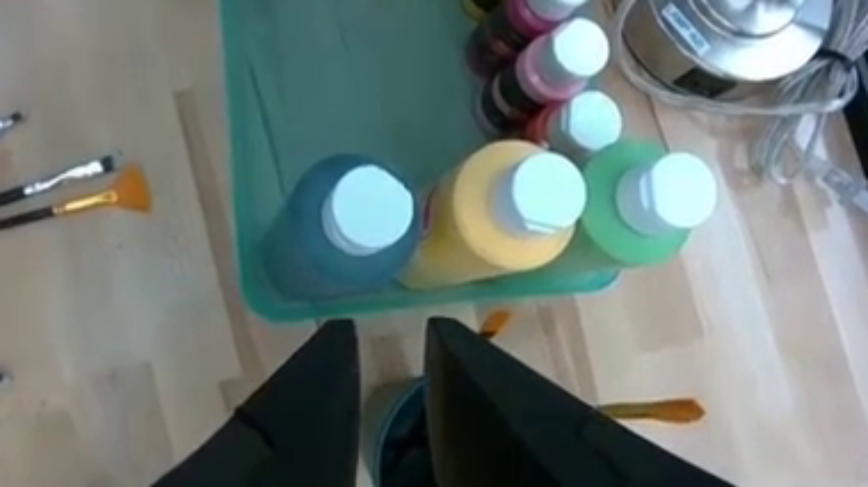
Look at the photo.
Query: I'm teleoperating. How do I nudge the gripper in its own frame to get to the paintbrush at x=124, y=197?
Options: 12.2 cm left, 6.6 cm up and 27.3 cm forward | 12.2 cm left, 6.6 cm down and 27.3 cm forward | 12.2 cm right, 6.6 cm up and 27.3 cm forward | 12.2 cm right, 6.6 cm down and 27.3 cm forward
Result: 12.2 cm left, 6.6 cm down and 27.3 cm forward
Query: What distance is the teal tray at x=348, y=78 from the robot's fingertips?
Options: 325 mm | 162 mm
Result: 325 mm
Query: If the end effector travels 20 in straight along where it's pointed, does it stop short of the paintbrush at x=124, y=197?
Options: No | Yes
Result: No
